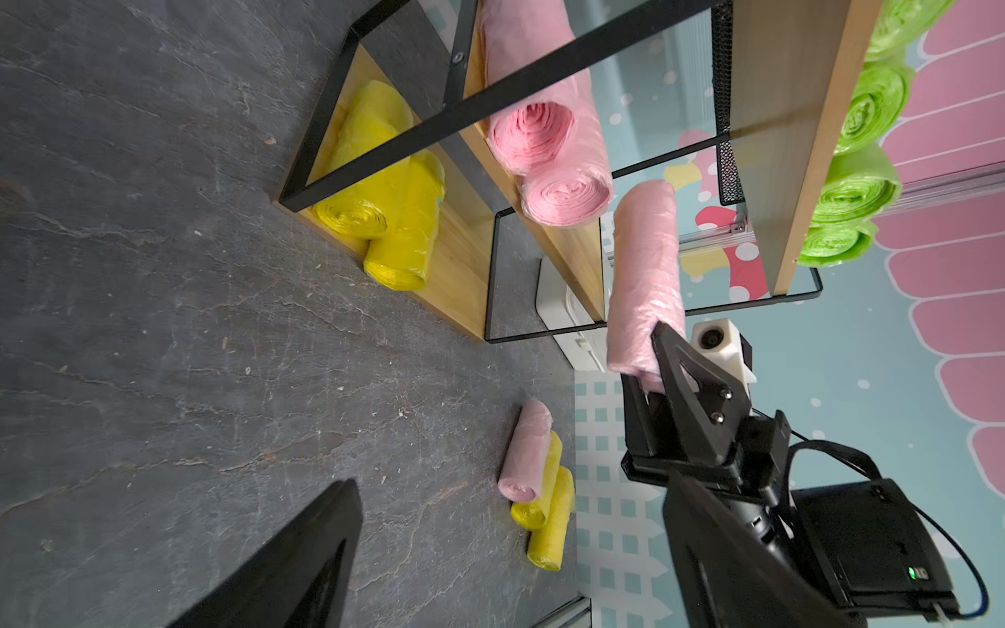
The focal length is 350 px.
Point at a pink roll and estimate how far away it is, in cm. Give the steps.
Position in the image: (647, 302)
Edges: (646, 181), (646, 390)
Size in pixels = 390 - 181 = 209 px
Real size ≈ 14.1 cm
Distance from the camera = focal length · real size / size in pixels = 350 · 14.1 / 209 = 23.6 cm
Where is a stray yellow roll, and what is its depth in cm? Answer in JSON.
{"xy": [528, 515], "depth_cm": 47.5}
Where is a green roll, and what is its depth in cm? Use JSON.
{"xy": [860, 190], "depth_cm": 23.6}
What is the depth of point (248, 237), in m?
0.242
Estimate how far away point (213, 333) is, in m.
0.215
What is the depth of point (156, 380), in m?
0.189
